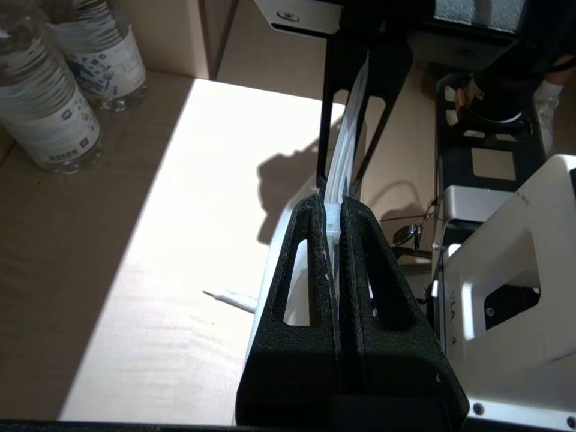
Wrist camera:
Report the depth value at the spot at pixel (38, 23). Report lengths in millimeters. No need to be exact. 298 mm
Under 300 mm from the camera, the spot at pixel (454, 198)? no
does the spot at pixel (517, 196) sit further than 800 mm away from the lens no
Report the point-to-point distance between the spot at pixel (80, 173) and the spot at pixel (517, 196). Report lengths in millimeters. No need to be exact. 408 mm
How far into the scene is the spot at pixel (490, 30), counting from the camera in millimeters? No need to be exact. 156 mm
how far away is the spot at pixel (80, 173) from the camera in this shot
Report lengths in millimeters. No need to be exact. 391 mm
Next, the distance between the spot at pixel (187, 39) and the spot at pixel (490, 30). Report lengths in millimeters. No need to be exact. 340 mm
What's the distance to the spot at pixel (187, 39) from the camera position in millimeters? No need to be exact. 417 mm
